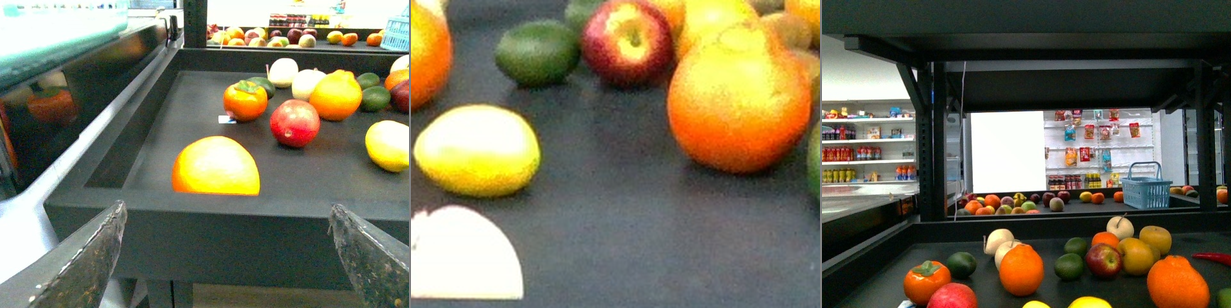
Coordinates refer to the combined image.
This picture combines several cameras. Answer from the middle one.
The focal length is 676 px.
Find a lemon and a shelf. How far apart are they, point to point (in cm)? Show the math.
Lemon: at (474, 149), depth ≈ 42.7 cm
Shelf: at (681, 249), depth ≈ 40.3 cm
Difference in the image plane ≈ 14.5 cm
Depth difference = 42.7 − 40.3 = 2.4 cm
Straight-line distance = √(difference in the image plane² + depth difference²) = √(14.5² + 2.4²) = 14.7 cm
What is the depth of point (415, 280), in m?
0.300
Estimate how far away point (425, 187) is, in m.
0.459
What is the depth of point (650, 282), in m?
0.376
